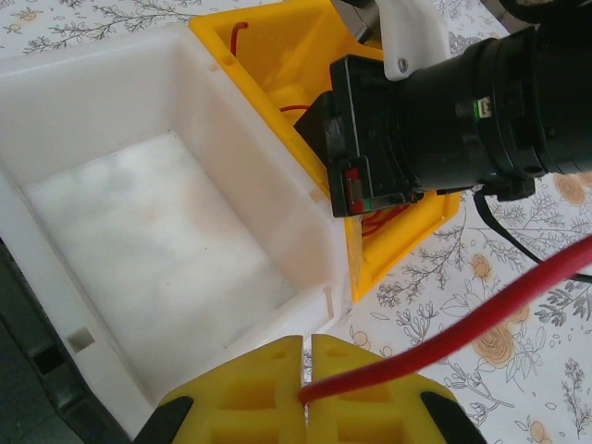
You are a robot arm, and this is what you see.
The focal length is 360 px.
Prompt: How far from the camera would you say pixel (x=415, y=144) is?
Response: 15.1 cm.

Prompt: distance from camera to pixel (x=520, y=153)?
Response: 12.6 cm.

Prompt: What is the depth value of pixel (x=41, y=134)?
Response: 17.9 cm.

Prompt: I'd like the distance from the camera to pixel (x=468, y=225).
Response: 30.6 cm.

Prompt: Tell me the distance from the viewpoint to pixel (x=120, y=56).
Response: 17.5 cm.

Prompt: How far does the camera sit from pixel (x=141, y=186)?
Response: 22.8 cm.

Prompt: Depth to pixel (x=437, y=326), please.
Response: 25.5 cm.

